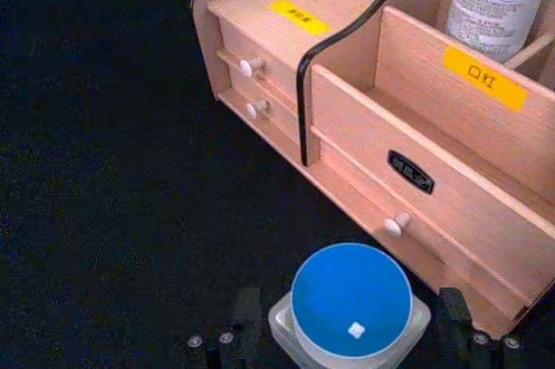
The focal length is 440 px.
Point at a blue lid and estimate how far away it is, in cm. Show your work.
Location: (352, 299)
Edges: (292, 300), (411, 300)
Apparent size = 411 - 292 = 119 px
Actual size ≈ 5.2 cm
Depth = focal length × actual size / apparent size = 440 × 5.2 / 119 = 19.2 cm
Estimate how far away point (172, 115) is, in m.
0.348
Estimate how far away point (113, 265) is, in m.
0.263
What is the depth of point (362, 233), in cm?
27.9
